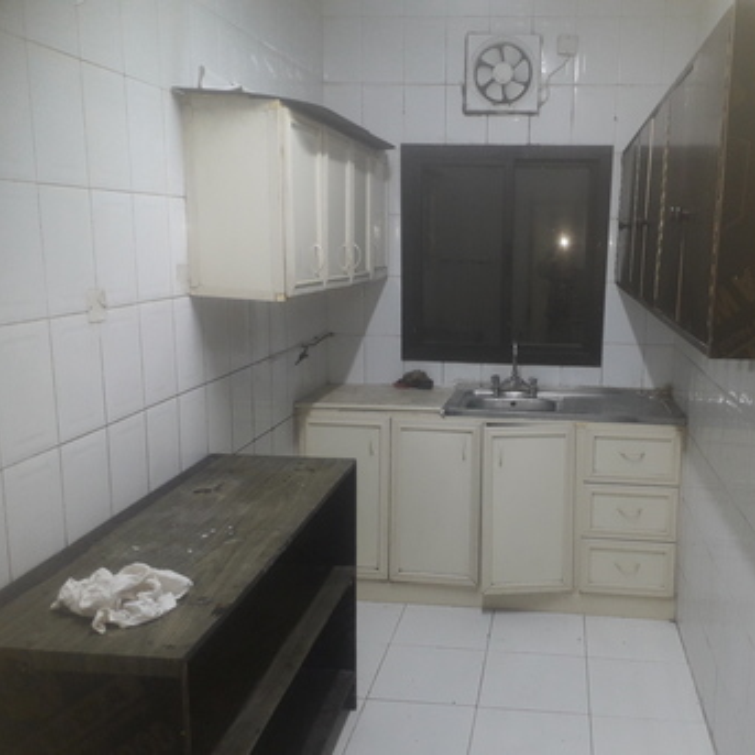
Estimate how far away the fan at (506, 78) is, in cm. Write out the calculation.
Endpoints: (501, 33), (501, 114)
Physical span ≈ 37.5 cm
Apparent span = 114 - 33 = 81 px
Focal length ≈ 780 px
Depth = focal length × physical span / apparent span = 780 × 37.5 / 81 = 361.1 cm
